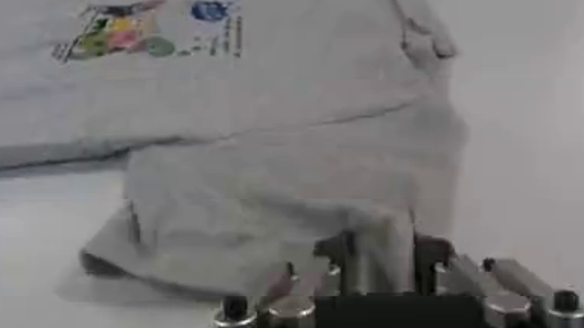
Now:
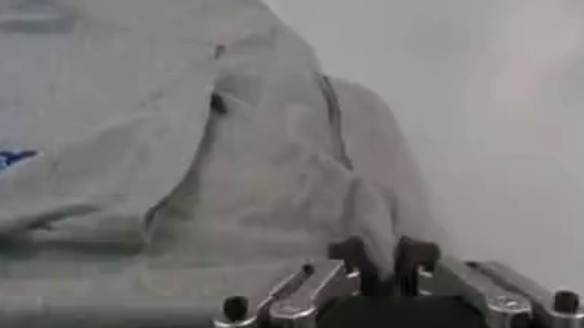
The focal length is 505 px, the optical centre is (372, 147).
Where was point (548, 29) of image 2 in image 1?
out of view
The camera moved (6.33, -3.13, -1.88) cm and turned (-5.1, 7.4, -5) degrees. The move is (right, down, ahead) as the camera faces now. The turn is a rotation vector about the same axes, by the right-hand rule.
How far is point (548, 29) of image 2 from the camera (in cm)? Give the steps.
Match in image 1: out of view, so can't triangulate
Estimated depth ≈ 54.5 cm
